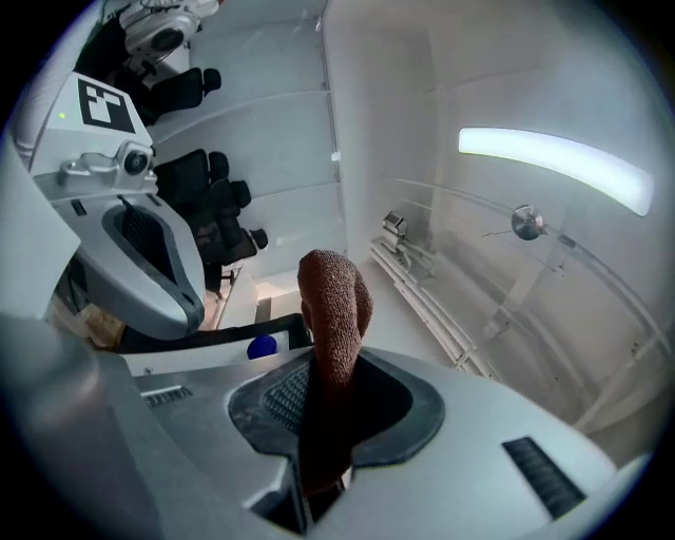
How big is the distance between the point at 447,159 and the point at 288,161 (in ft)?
6.89

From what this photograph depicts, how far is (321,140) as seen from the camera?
170.2 centimetres

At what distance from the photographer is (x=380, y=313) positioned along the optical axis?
2.10 metres

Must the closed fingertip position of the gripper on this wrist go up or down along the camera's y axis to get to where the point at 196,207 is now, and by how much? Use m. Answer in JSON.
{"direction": "up", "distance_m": 0.593}

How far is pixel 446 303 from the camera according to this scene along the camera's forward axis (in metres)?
1.95

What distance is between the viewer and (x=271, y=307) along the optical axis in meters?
2.33

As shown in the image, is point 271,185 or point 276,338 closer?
point 276,338

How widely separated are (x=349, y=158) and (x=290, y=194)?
0.93 meters

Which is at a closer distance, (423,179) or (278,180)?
(278,180)

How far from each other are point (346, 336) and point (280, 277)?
2691 millimetres

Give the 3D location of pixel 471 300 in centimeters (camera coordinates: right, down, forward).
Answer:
(184.9, 42.5, 182.5)

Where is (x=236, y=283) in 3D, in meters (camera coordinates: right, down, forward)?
(-1.321, 0.176, 1.857)

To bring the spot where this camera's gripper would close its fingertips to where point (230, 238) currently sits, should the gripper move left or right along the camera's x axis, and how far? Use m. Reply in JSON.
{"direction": "left", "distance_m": 1.006}

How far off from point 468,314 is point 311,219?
2.54 meters

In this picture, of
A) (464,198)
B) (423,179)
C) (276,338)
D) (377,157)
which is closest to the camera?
(276,338)

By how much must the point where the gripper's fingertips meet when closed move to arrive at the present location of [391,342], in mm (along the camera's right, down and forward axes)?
(635, 813, 1647)

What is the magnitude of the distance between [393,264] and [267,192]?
6.507 ft

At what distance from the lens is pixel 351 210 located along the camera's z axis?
232.4cm

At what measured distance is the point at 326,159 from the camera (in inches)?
72.94

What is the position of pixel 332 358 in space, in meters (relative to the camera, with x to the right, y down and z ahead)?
(-0.003, 0.049, 0.081)

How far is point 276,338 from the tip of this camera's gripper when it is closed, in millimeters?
72

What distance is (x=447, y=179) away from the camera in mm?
1781

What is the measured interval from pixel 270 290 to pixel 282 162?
1979 mm

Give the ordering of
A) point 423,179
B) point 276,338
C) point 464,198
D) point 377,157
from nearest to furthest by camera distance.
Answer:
1. point 276,338
2. point 464,198
3. point 377,157
4. point 423,179

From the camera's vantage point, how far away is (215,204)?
1.23m

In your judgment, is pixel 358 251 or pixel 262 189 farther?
pixel 358 251

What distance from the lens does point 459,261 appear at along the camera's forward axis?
198.9 centimetres
